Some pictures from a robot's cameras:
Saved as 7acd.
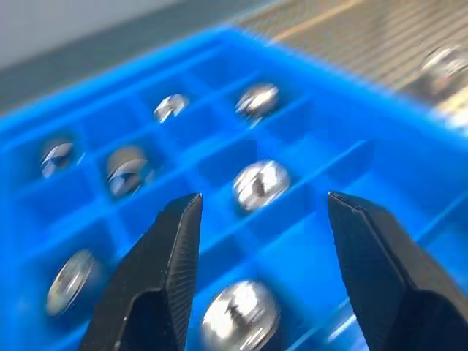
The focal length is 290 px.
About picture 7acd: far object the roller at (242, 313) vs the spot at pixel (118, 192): the spot at pixel (118, 192)
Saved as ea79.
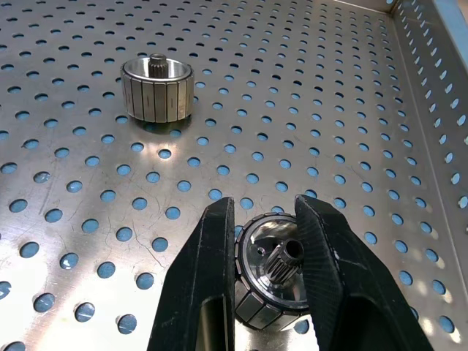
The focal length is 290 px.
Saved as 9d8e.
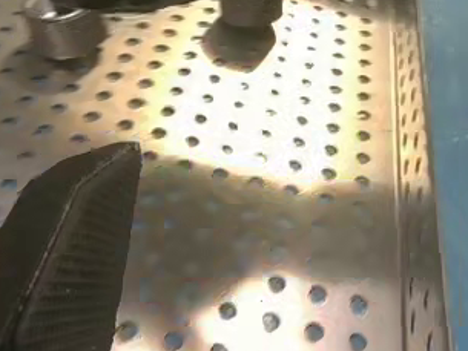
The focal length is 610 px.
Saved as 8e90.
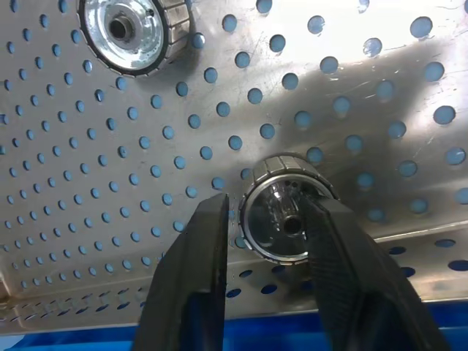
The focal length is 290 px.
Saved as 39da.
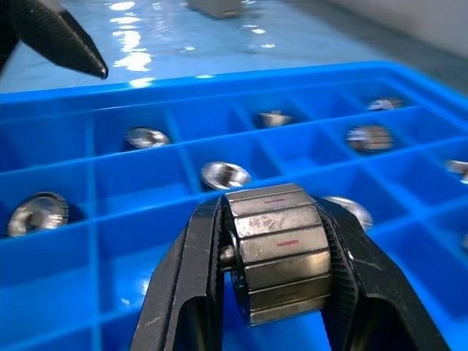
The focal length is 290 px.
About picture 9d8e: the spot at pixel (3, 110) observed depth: 0.25 m
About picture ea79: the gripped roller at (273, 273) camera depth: 0.09 m
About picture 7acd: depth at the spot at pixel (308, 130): 0.22 m
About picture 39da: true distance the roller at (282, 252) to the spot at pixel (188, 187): 0.13 m
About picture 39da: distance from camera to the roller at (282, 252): 0.07 m
